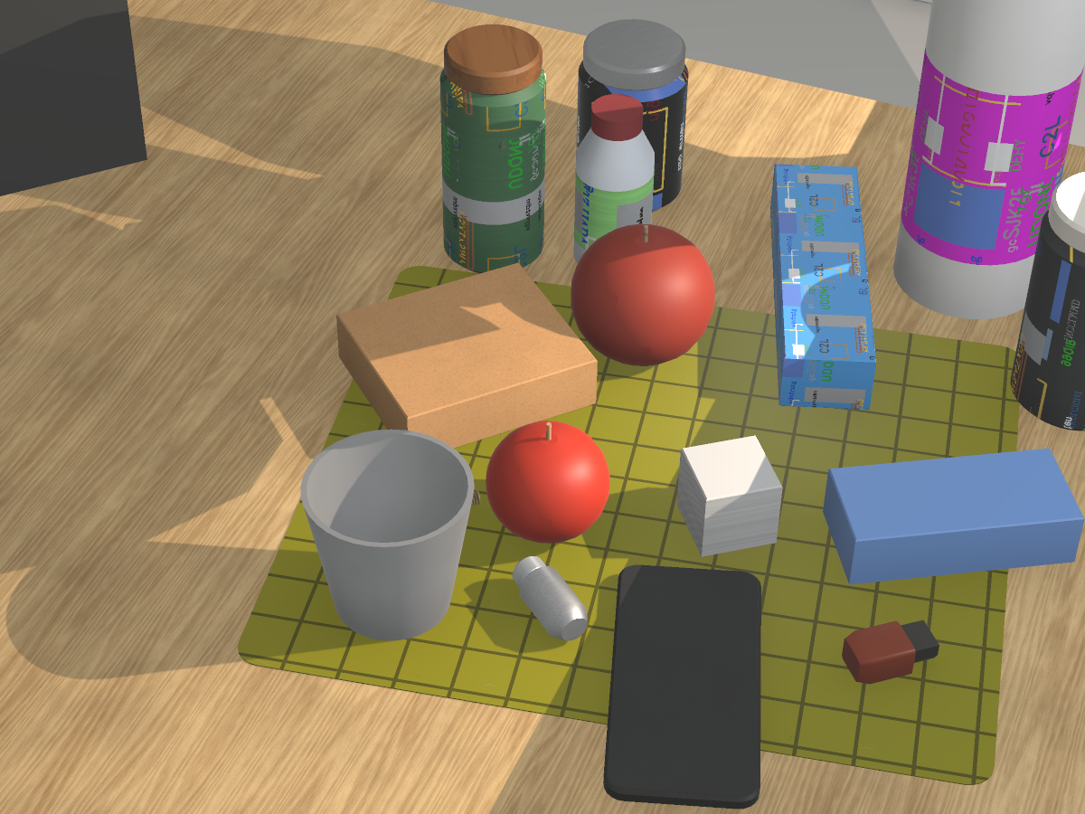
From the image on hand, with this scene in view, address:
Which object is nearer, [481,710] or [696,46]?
[481,710]

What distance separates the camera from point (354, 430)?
121.0 centimetres

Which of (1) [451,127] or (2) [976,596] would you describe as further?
(1) [451,127]

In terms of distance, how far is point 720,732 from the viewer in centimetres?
103.5

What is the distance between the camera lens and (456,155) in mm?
1265

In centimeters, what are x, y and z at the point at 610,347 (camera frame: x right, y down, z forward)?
(3.8, -3.3, 122.4)

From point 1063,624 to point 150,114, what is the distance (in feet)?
2.284

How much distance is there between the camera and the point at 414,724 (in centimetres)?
104.9

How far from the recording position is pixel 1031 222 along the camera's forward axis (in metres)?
1.254

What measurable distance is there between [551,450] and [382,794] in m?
0.200

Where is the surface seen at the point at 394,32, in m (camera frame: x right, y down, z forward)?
(-0.104, -0.263, 1.532)

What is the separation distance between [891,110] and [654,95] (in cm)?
22.8

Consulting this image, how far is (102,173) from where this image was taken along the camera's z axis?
1.397 metres

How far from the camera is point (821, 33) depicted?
2826 mm

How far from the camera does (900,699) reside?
1.063 metres

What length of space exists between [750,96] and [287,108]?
31.1 centimetres

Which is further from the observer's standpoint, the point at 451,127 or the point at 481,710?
the point at 451,127
